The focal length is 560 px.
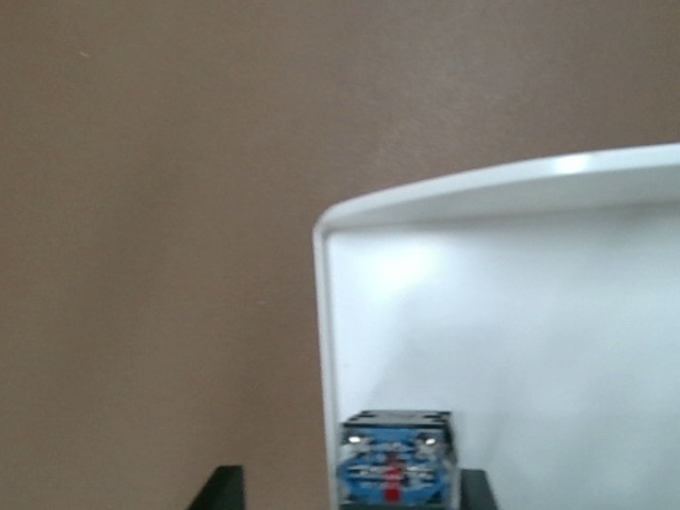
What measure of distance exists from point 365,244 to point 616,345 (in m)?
0.10

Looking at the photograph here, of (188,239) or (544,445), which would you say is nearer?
(544,445)

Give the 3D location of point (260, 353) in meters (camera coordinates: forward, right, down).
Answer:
(0.290, -0.040, 0.051)

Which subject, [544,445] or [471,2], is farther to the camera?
[471,2]

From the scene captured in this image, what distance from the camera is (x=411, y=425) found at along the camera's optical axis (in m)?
0.17

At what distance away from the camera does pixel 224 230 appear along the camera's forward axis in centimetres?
29.9

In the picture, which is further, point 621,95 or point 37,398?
point 37,398

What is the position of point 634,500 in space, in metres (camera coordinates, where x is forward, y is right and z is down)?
(0.181, 0.102, 0.085)

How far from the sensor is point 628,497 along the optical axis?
18.1 cm

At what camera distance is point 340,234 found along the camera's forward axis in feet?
0.67

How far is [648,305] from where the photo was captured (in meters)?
0.18

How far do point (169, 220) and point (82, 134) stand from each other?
0.231 ft

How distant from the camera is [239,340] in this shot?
0.29 meters

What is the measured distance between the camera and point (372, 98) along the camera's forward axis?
0.935ft

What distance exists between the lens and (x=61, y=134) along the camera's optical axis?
326mm

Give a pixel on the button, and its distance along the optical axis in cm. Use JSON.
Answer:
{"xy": [394, 483], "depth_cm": 16.1}

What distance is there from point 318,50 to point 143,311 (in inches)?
6.47

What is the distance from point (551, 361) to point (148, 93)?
248 mm
